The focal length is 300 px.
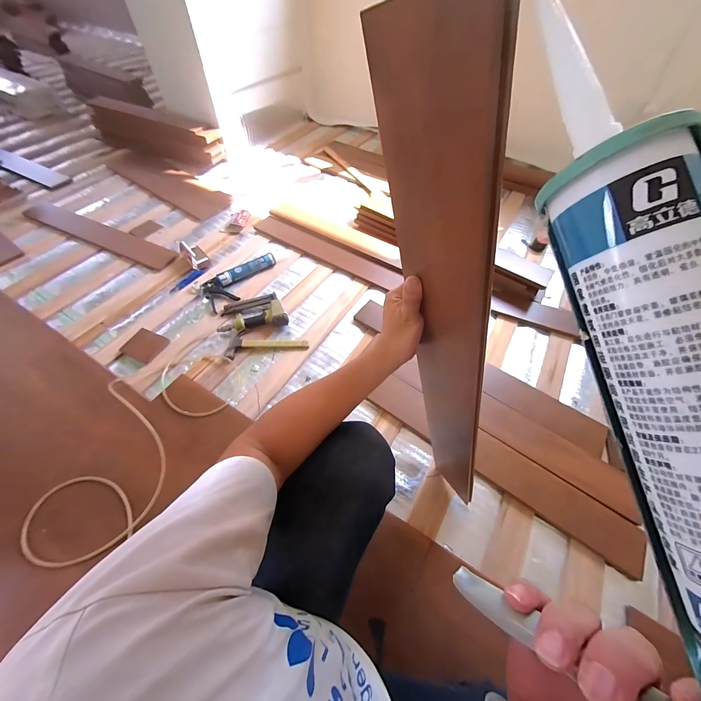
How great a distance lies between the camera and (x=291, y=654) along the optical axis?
22.9cm

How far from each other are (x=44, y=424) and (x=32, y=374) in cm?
20.4

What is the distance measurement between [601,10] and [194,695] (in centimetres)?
270.1

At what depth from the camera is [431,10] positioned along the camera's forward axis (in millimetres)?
171

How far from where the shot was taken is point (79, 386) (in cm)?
112.5

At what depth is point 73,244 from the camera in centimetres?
147.1

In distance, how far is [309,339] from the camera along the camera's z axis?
1133mm

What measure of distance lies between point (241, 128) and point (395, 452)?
2342 mm

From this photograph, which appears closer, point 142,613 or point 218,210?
point 142,613

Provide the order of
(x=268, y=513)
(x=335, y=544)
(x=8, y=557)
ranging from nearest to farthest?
(x=268, y=513) < (x=335, y=544) < (x=8, y=557)

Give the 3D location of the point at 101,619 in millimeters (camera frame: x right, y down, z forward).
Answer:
(-136, 147, 162)

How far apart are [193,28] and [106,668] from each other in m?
2.457

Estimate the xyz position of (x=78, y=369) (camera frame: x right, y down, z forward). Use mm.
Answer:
(-1017, 71, 1107)

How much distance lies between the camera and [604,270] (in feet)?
0.387

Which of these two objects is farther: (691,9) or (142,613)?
(691,9)

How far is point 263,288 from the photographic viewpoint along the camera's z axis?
131.5 cm

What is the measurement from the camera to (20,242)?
1424 mm

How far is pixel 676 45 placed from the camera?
1425 mm

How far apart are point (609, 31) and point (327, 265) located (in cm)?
191.8

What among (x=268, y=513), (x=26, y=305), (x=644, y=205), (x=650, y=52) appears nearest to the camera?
(x=644, y=205)

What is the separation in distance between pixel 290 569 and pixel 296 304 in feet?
3.278

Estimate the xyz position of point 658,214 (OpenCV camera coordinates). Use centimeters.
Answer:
(11.0, -4.8, 10.5)

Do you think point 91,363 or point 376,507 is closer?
point 376,507
